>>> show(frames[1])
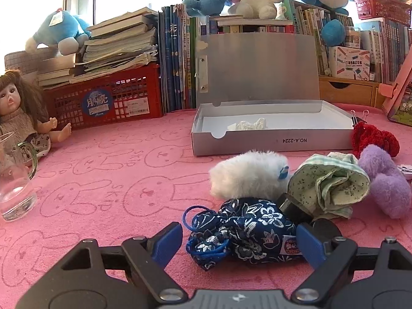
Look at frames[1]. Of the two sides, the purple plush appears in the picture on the right.
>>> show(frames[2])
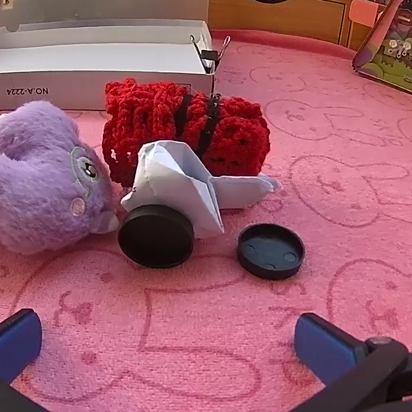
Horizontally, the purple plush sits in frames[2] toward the left.
